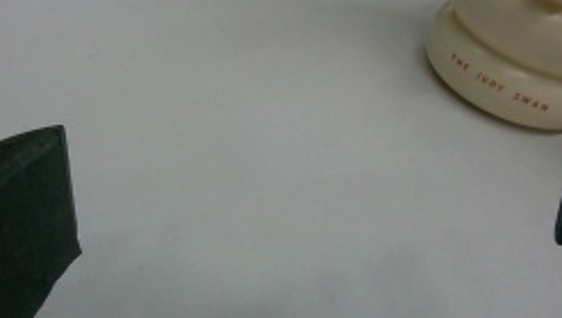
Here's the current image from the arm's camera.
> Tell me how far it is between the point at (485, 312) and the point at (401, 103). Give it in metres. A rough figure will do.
0.11 metres
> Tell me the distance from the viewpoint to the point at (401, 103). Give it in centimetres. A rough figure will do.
25 centimetres
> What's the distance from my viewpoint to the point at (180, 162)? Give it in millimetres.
192 millimetres
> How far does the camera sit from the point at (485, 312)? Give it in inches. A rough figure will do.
7 inches
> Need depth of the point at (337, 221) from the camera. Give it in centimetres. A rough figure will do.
19 centimetres
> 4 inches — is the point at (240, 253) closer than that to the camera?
nope
